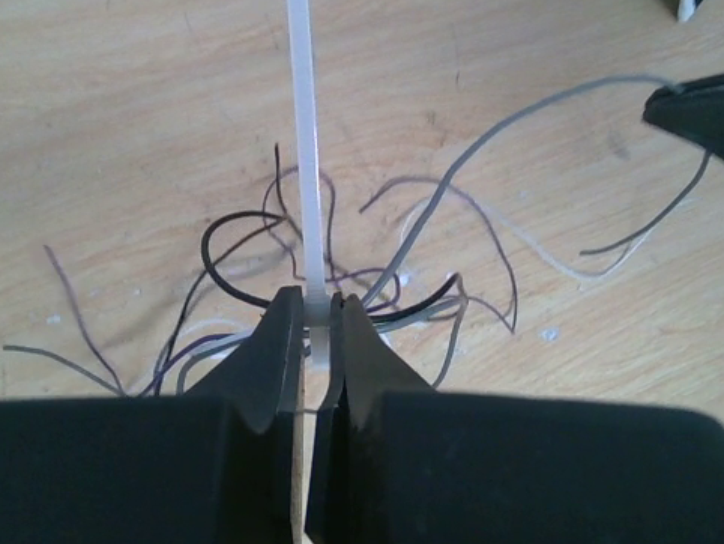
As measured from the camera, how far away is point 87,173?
37.8cm

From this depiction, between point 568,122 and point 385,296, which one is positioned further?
point 568,122

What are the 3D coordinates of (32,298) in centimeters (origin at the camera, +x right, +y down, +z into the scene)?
(-20.7, 1.7, 35.5)

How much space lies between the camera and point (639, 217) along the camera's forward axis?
48.4 cm

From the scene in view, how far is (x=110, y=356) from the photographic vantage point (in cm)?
36.1

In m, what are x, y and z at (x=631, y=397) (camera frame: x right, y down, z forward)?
(0.197, 0.092, 0.450)

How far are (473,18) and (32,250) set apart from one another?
383 mm

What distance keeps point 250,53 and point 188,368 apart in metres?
0.233

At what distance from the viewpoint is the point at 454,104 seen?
1.518 ft

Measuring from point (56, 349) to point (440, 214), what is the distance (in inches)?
10.94

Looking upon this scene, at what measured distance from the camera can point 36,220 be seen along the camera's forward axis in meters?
0.364

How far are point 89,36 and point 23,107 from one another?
70 mm

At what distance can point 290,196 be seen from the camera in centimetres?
41.2

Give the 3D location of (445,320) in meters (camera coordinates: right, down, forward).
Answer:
(0.058, 0.034, 0.424)

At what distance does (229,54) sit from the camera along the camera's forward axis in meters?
0.421

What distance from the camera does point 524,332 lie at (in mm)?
438

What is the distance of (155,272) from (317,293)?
27.1 cm

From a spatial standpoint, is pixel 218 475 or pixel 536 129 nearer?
pixel 218 475

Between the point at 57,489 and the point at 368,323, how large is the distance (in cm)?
8.9

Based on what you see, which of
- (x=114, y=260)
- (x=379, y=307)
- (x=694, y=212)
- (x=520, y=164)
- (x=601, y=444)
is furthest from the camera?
(x=694, y=212)

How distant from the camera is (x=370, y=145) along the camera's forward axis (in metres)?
0.437

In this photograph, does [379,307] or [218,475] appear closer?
[218,475]

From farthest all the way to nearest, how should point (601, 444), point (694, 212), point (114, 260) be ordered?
point (694, 212)
point (114, 260)
point (601, 444)
